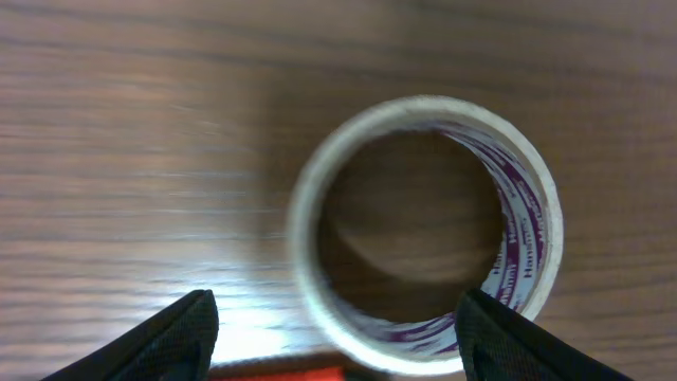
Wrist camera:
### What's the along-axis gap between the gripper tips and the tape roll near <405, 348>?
1.2 centimetres

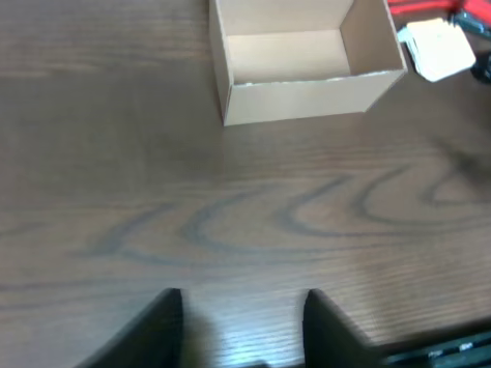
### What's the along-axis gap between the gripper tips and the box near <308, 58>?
41.5 centimetres

